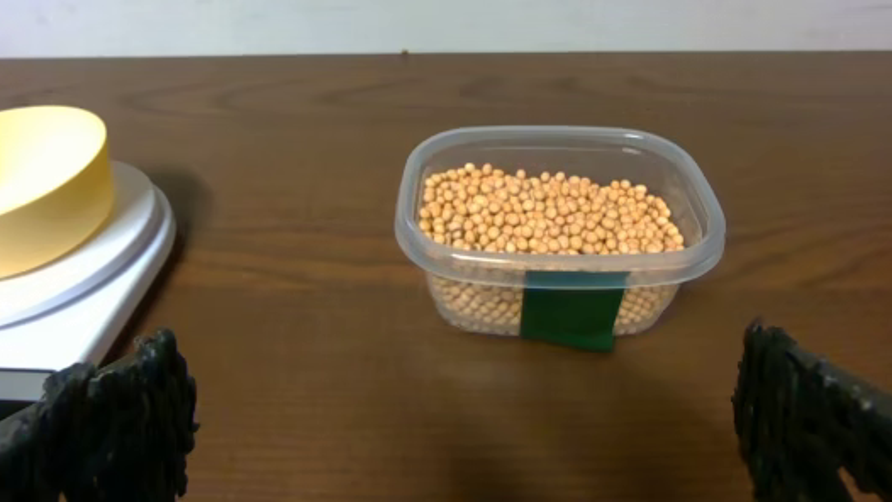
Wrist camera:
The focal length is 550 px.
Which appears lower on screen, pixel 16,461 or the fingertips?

Pixel 16,461

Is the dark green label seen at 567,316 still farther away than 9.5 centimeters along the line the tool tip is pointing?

Yes

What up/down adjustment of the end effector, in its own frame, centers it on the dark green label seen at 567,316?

Down 10.0 centimeters

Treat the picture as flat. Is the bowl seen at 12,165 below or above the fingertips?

Above

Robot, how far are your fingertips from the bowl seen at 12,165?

36.1 centimeters

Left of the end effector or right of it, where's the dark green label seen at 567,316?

Right

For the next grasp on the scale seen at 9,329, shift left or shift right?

Left

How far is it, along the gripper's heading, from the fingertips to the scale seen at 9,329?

15.4 centimeters

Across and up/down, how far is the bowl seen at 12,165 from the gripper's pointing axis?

Left 26.9 centimeters; down 5.1 centimeters

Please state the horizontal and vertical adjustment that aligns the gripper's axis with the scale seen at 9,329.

Left 23.2 centimeters; down 11.1 centimeters

